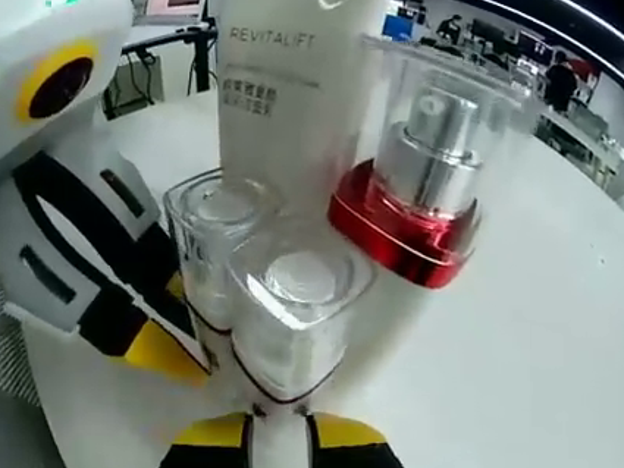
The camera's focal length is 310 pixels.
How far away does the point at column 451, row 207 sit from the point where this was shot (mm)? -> approx. 65 mm
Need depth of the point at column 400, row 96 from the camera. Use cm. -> approx. 6.0 cm
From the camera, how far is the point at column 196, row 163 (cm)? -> approx. 32.1 cm
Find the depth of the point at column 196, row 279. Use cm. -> approx. 8.5 cm
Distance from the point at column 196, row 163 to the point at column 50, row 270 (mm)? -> approx. 261 mm
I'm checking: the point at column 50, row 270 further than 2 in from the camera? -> yes
